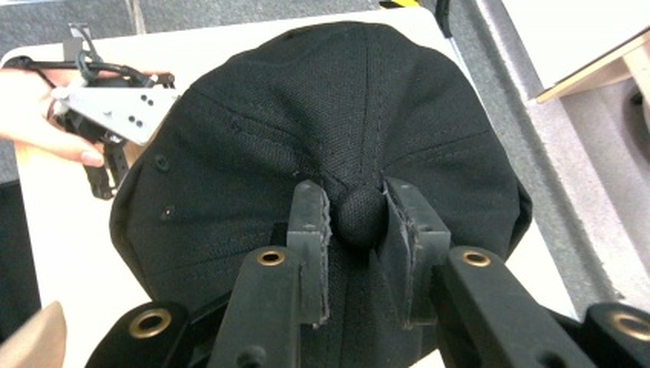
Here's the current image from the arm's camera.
Along the camera's viewing axis, point 632,131 is 147.5 centimetres out.
Along the camera's viewing axis, point 342,80 is 12.0 centimetres out.
Along the camera's viewing axis, point 373,187 is 10.2 centimetres out.
Along the camera's viewing axis, point 255,230 is 12.1 centimetres out.
